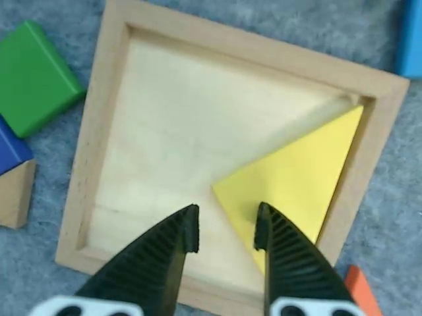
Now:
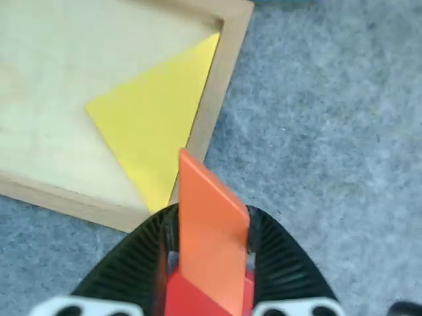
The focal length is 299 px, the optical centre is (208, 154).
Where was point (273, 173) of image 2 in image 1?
[406, 262]
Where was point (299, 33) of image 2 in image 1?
out of view
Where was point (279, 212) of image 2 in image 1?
[406, 304]
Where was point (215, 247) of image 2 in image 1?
out of view
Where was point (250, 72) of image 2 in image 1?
[387, 151]
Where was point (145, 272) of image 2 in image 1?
on the gripper
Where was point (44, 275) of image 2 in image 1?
out of view
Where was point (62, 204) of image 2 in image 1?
hidden
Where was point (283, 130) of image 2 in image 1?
[420, 214]
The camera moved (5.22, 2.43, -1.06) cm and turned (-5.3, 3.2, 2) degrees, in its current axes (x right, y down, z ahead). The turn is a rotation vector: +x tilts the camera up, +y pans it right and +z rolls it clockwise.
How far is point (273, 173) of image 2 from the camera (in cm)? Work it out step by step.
In image 1: (406, 262)
Lens distortion: small
Without the rotation = (406, 262) rotated by (5.3, -3.2, -2) degrees = (381, 222)
Disparity in x = 381 - 273 = 108 px
Pixels from centre = 381 - 208 = 173 px
Depth = (focal length * move right - pixels from centre * move ahead) / disparity = (299 * 5.22 - 173 * (-1.06)) / 108 = (1560.78 - (-183.38)) / 108 = 1744.16 / 108 = 16.1 cm
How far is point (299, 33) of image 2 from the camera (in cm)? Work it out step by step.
In image 1: out of view, so can't triangulate
Depth ~ 14.4 cm
